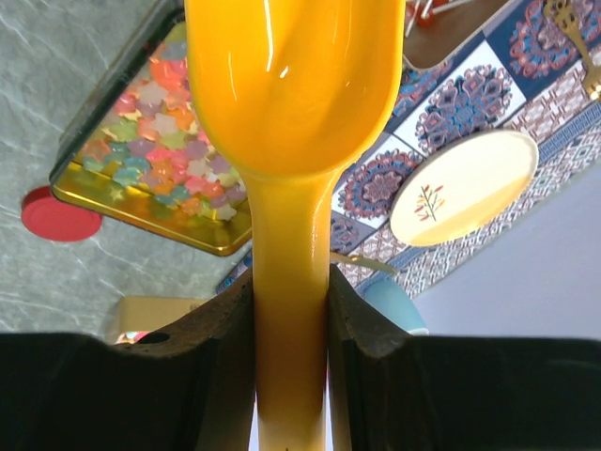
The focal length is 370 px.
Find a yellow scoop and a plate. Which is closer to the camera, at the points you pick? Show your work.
Yellow scoop: at (295, 79), depth ≈ 10.1 cm
Plate: at (455, 193), depth ≈ 48.7 cm
Depths: 10.1 < 48.7
Answer: yellow scoop
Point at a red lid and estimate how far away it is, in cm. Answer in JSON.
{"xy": [53, 220], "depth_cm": 33.0}
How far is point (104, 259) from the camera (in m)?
0.406
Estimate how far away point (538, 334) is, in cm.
58.9
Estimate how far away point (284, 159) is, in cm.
9.9
